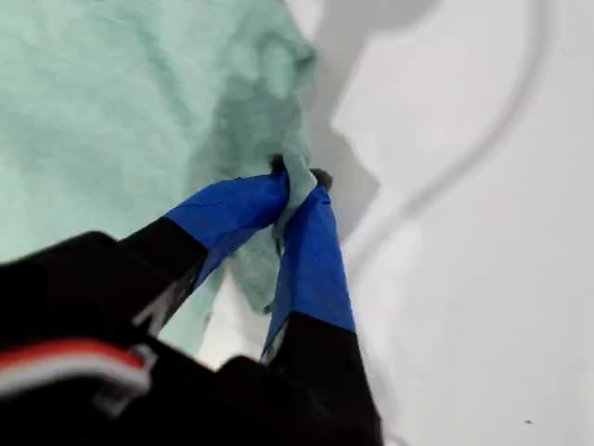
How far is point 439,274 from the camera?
0.657 feet

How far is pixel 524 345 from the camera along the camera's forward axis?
195 millimetres

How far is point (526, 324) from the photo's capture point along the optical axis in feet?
0.631

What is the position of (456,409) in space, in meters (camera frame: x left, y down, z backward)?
(-0.074, 0.085, -0.210)

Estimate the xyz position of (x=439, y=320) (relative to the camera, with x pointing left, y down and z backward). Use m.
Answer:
(-0.065, 0.043, -0.204)

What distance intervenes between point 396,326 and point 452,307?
0.027 meters

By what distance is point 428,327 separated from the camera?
20.7cm

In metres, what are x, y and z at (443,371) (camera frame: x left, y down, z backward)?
(-0.068, 0.067, -0.209)

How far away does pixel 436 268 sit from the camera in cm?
20.0

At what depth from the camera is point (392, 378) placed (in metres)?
0.217

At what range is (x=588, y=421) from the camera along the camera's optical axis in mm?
191

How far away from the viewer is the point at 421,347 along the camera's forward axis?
210 mm

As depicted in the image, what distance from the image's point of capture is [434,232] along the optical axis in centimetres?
19.7
